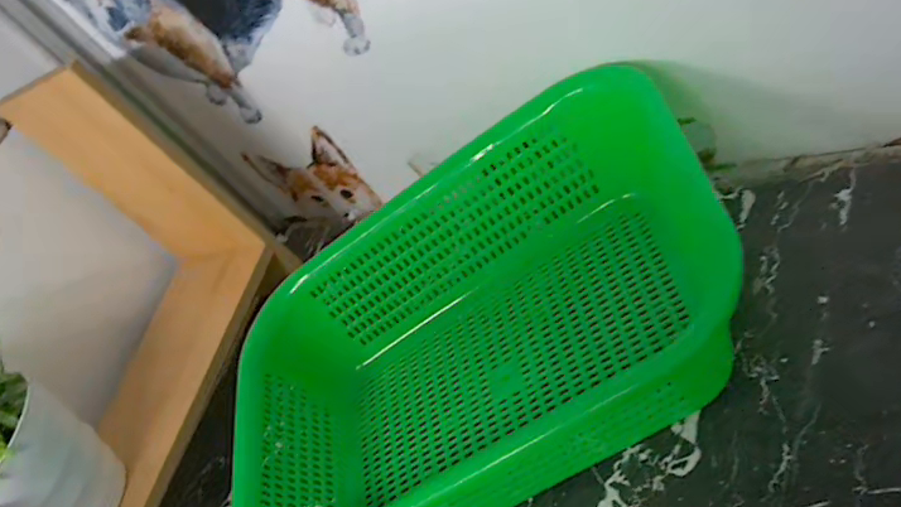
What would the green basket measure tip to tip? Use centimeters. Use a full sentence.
Lengthwise, the green basket comes in at around 38.1 centimetres.
